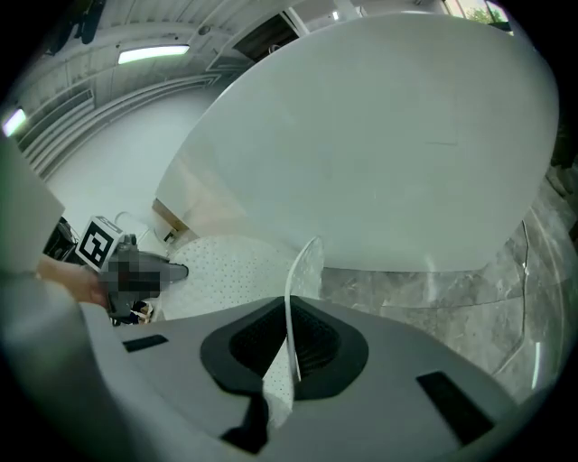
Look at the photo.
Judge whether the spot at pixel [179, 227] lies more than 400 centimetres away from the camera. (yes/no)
no
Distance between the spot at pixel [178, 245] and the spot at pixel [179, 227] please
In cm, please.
57.4
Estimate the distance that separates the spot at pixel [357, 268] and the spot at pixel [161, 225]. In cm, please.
303.7
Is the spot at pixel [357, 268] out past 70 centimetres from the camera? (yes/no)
no
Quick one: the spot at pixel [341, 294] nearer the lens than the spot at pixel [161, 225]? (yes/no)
yes
